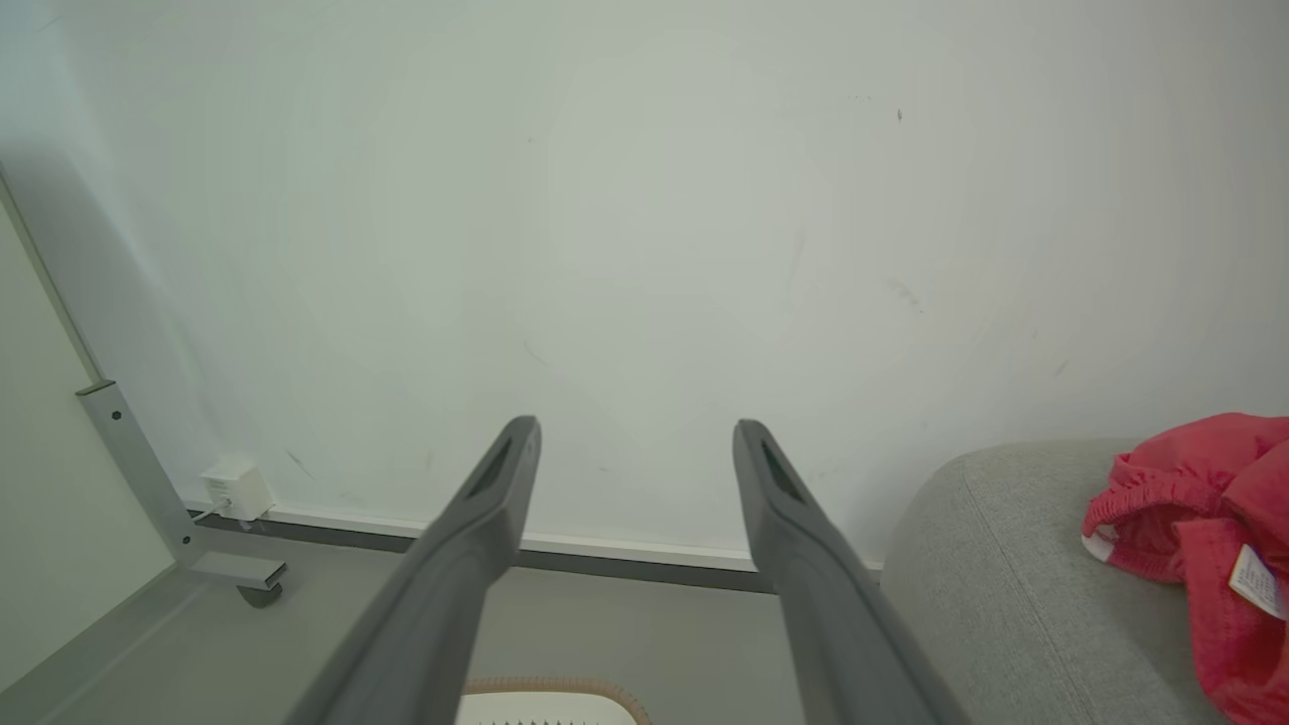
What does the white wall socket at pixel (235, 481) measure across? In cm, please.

9.3 cm

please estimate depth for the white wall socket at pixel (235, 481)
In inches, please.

30.2 in

